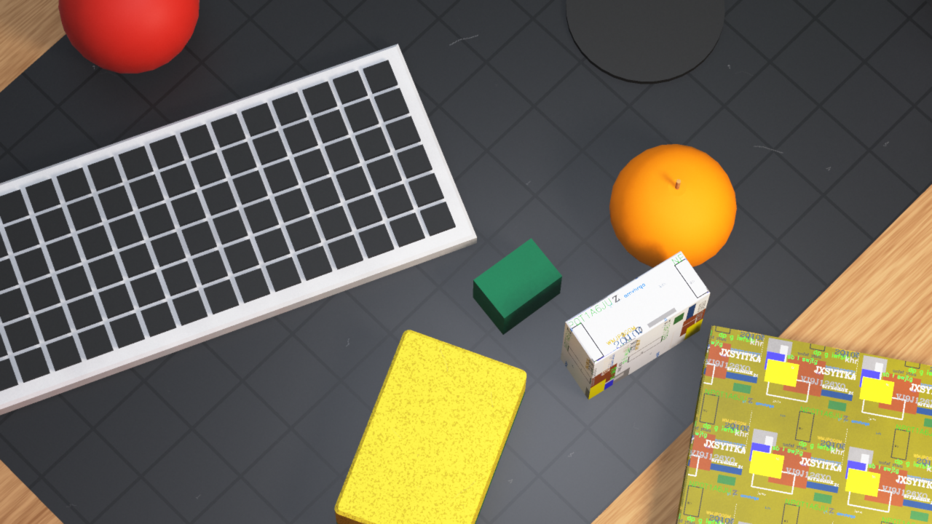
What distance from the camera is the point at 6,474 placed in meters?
1.662

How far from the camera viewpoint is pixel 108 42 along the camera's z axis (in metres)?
1.684

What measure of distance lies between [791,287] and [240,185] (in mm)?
326

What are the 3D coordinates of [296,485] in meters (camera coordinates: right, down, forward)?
(-0.096, 0.127, 1.661)

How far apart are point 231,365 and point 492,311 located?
0.503 ft

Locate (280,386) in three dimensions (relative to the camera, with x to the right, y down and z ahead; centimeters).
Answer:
(-10.6, 7.2, 168.0)

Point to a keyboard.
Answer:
(218,224)

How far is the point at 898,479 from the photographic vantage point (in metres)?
1.634

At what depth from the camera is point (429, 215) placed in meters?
1.696

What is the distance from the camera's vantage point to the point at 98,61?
1700mm

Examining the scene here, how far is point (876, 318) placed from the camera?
1.696 meters

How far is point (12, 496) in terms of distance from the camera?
1.658 m

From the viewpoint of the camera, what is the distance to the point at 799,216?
171.5 centimetres

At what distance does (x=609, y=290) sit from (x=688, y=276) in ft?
0.275

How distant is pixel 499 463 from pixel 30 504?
0.266 m

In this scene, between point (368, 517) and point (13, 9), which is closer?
point (368, 517)
